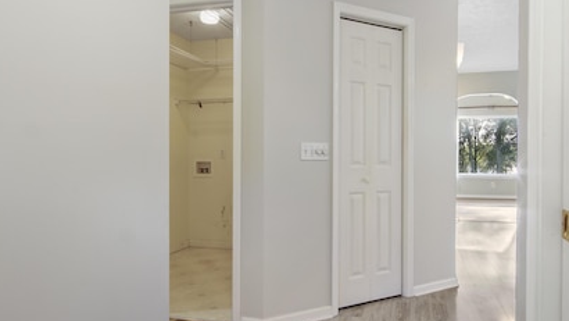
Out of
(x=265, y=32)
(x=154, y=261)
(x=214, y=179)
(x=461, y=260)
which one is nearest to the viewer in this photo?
(x=154, y=261)

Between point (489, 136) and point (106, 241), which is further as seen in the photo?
point (489, 136)

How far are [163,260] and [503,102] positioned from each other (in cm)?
831

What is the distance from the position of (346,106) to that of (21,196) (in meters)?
2.19

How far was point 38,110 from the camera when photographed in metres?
0.92

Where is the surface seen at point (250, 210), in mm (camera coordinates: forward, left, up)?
(2484, 209, -316)

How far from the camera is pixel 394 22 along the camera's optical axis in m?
2.84

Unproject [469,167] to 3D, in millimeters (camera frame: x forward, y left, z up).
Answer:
(8435, -4348, -151)

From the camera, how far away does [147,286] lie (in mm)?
1306

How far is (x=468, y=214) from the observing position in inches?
266

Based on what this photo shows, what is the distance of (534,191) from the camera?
103 cm

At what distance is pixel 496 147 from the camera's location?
26.9ft

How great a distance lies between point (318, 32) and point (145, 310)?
6.50ft

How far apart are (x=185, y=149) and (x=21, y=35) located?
13.0 feet

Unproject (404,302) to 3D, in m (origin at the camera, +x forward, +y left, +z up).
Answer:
(2.91, -0.94, -1.09)

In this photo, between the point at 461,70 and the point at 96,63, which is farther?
the point at 461,70

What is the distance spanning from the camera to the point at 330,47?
259cm

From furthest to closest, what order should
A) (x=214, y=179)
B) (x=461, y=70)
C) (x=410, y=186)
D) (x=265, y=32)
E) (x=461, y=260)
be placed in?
(x=461, y=70)
(x=214, y=179)
(x=461, y=260)
(x=410, y=186)
(x=265, y=32)

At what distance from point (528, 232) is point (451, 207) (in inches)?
88.8

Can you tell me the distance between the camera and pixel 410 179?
2.95 meters

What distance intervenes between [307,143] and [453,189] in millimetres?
1500

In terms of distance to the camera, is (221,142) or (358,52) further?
(221,142)

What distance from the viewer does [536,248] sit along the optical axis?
3.36ft
